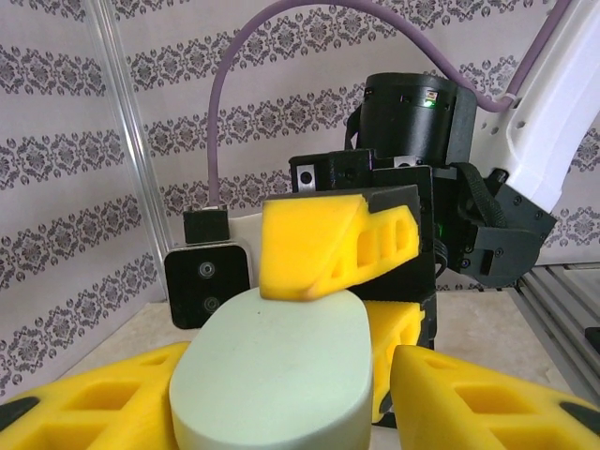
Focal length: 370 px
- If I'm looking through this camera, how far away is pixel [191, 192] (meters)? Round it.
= 0.80
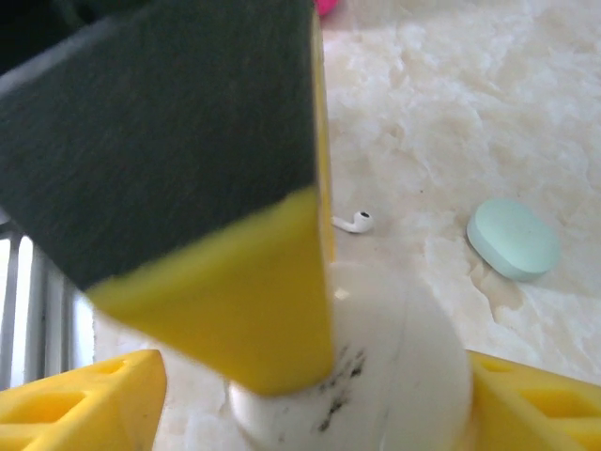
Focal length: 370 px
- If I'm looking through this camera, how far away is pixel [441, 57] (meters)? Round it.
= 0.35
